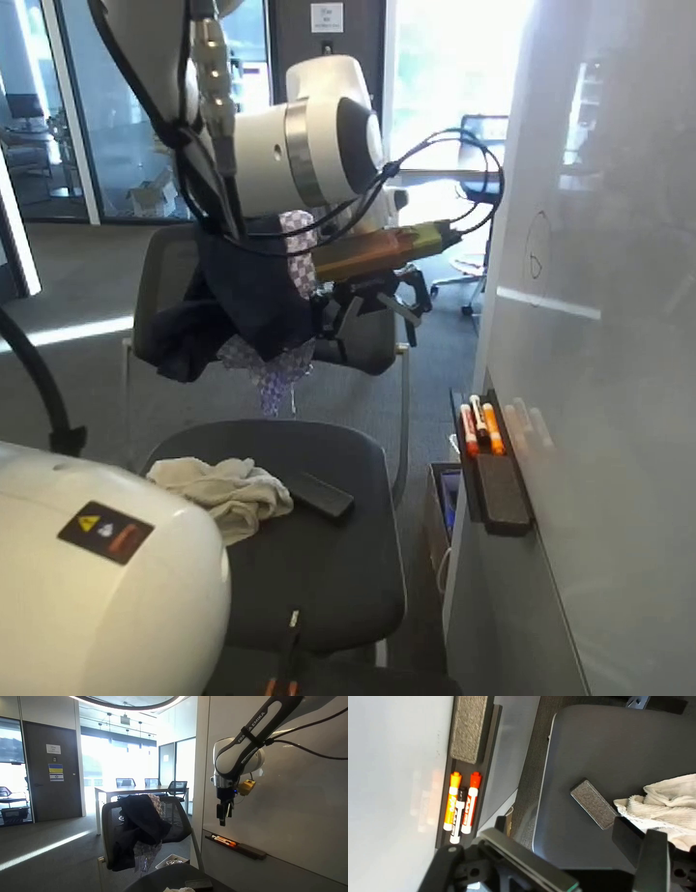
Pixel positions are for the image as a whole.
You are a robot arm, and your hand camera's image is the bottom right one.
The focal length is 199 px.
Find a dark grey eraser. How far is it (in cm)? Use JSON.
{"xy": [594, 803], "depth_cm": 45.7}
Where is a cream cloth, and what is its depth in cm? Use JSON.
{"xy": [674, 804], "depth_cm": 40.0}
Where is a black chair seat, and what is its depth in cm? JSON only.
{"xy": [579, 750], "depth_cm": 47.1}
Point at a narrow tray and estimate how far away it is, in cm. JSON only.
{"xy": [464, 766], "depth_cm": 36.4}
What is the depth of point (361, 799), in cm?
21.5
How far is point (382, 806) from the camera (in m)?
0.247
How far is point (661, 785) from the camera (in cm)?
44.5
